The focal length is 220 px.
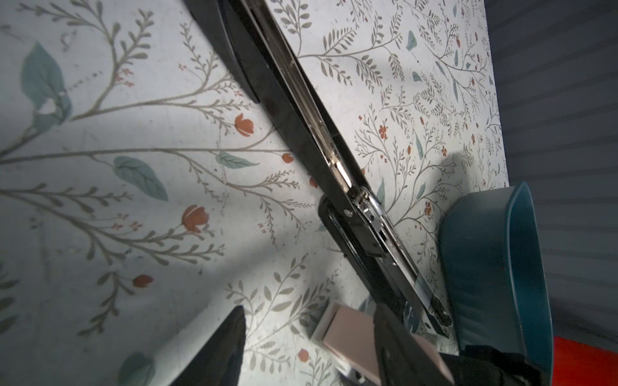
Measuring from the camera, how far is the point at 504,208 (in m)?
0.22

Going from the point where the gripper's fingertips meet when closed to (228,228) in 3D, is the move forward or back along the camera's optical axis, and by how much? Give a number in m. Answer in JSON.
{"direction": "forward", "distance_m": 0.019}

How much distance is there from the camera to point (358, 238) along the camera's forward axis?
0.15 m

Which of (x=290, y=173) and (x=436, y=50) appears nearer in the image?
(x=290, y=173)

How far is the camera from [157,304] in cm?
9.3

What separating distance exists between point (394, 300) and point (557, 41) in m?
0.66

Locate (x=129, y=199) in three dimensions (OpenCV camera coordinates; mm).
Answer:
(-75, 3, 90)

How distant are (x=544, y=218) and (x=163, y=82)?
0.76m

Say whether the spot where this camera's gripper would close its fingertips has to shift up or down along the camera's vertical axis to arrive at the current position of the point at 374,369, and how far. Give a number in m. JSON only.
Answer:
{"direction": "down", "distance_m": 0.029}

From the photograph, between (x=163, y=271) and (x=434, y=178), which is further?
(x=434, y=178)

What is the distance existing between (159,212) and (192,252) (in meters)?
0.02

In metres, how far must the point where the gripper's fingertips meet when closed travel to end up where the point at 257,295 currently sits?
0.04

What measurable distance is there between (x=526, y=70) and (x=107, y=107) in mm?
749

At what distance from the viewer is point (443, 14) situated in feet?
1.06

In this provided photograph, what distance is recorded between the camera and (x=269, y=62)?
0.10 metres

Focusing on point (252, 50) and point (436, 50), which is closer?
point (252, 50)

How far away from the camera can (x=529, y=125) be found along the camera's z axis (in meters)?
0.51

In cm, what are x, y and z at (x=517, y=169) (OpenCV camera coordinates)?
(51.6, -5.4, 53.8)

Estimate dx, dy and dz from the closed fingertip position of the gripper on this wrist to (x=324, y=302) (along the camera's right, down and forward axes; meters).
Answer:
(0.011, 0.019, 0.054)

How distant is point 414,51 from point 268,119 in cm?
22.6

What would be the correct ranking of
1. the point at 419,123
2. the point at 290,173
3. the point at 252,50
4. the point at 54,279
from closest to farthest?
the point at 54,279, the point at 252,50, the point at 290,173, the point at 419,123

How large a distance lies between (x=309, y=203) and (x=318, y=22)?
5.04 inches

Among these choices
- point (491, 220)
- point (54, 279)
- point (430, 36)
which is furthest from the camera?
point (430, 36)

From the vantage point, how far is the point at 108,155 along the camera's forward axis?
0.09m

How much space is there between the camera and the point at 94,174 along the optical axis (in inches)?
3.30

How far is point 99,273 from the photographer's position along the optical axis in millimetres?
83

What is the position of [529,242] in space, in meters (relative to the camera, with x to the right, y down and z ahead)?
(0.309, 0.065, 0.303)
